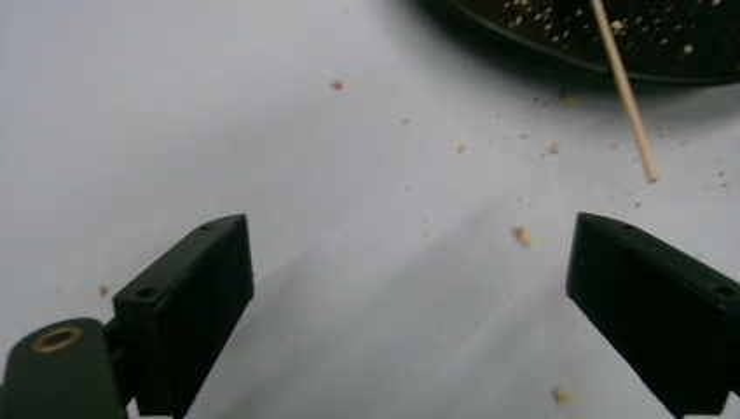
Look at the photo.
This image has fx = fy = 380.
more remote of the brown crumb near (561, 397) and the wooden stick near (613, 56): the wooden stick
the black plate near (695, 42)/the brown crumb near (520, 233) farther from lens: the black plate
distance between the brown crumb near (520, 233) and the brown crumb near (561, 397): 51 millimeters
